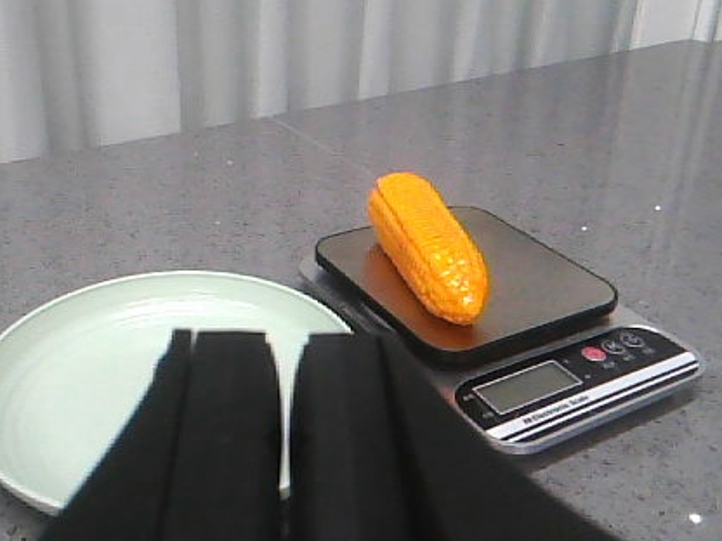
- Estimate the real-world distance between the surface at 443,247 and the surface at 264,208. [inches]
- 9.5 inches.
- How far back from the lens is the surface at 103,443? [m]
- 0.411 meters.
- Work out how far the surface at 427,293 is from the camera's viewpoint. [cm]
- 45.4 centimeters.
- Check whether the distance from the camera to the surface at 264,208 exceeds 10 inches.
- Yes.
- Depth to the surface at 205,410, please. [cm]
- 9.7 centimeters.
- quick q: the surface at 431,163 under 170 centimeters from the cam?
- Yes.
